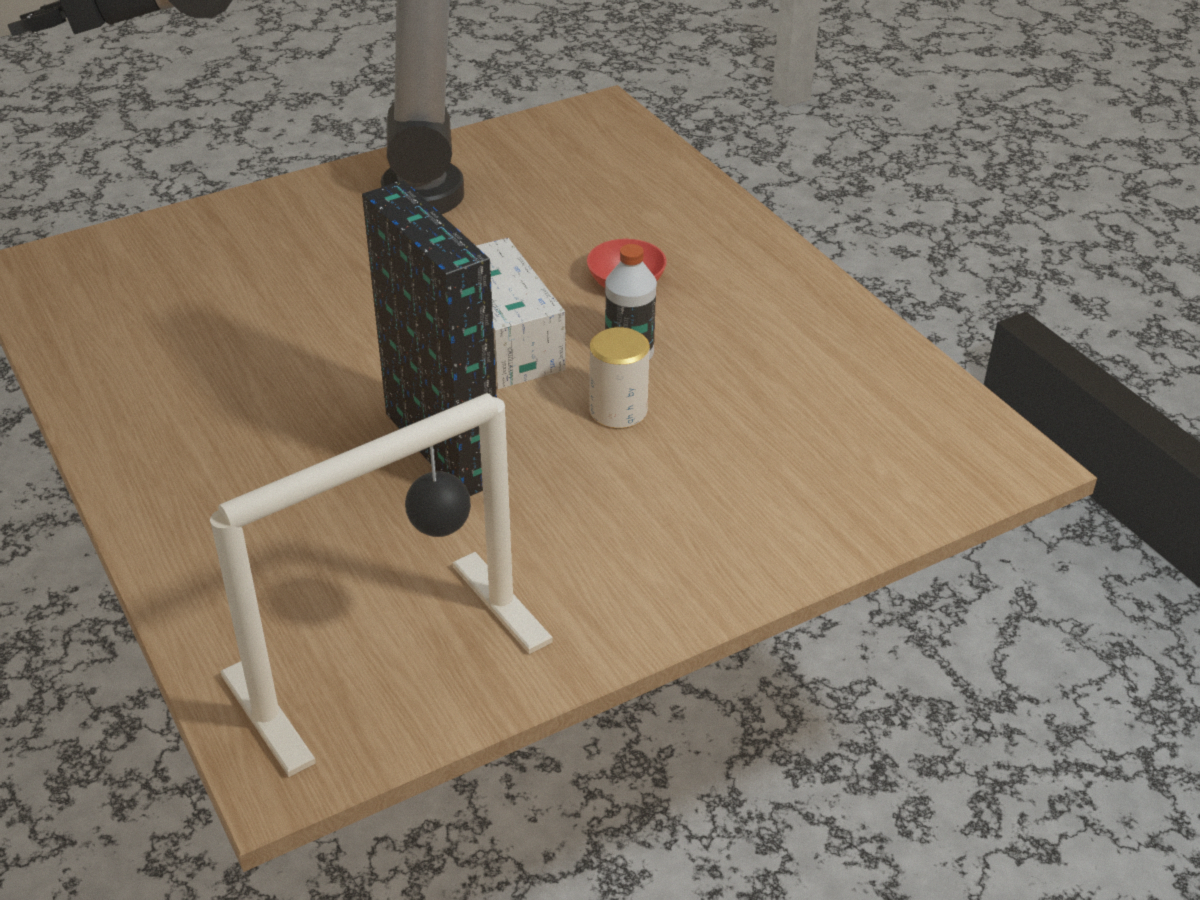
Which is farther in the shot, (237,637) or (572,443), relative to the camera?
(572,443)

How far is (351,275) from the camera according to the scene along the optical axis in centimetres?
219.7

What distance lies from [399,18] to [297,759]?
110.3cm

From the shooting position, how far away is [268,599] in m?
1.714

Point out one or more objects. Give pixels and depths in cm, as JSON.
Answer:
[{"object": "bottle", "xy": [631, 295], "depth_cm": 196.8}, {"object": "can", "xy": [619, 377], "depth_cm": 188.4}]

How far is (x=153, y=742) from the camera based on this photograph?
8.947 ft

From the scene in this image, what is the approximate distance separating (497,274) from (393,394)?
9.35 inches

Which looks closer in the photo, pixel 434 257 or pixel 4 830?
pixel 434 257

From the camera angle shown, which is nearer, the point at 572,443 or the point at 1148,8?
the point at 572,443

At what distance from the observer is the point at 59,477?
325.7 centimetres

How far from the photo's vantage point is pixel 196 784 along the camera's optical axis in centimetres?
265.9

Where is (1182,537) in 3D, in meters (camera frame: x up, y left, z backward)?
(-0.173, -1.150, -3.023)

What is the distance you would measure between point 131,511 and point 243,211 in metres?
0.665

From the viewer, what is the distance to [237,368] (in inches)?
79.98

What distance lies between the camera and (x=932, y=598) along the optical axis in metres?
3.006

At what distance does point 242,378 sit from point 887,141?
9.144 feet

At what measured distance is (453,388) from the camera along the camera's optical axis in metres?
1.729

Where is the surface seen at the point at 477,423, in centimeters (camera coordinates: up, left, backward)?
(2.6, 12.0, -150.6)
